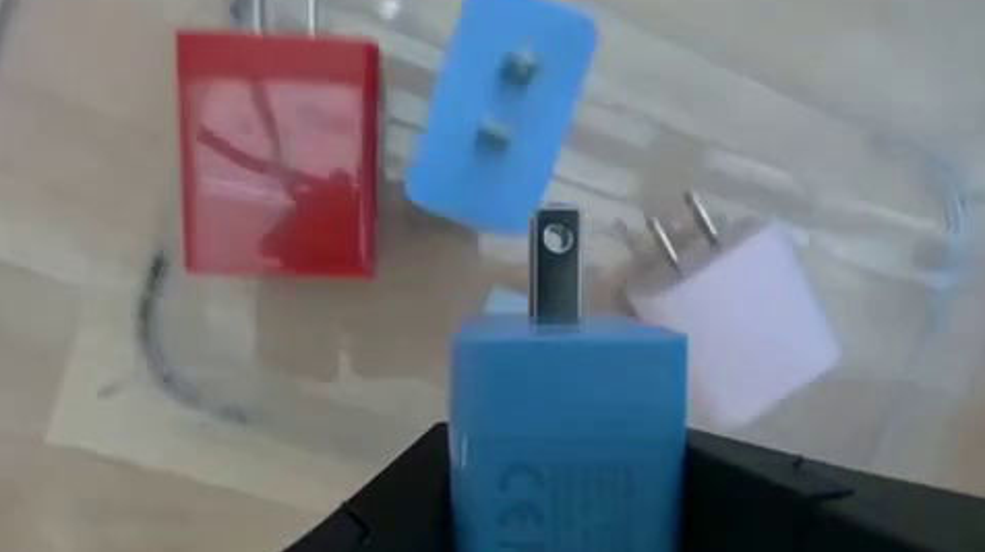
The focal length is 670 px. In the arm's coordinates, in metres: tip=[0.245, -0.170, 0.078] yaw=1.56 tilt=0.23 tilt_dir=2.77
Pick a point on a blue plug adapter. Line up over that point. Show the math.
Blue plug adapter: at (568, 509)
Spot straight below the gripper: (557, 452)
Gap right in the image ~ -0.003 m
Gap up in the image ~ 0.002 m
Image right, in the arm's axes = (cos(yaw), sin(yaw)) = (cos(1.56), sin(1.56)) = (0.011, 1.000)
Image up, in the arm's axes = (-sin(yaw), cos(yaw)) = (-1.000, 0.011)
Move = gap right * image right + gap up * image up = -0.003 * (0.011, 1.000) + 0.002 * (-1.000, 0.011) = (-0.002, -0.003) m
Goal = tip + move = (0.245, -0.170) + (-0.002, -0.003) = (0.243, -0.173) m
Length of the move = sqrt((-0.002)**2 + (-0.003)**2) = 0.004 m
Already lined up (within 0.02 m)? 0.004 < 0.02, so yes
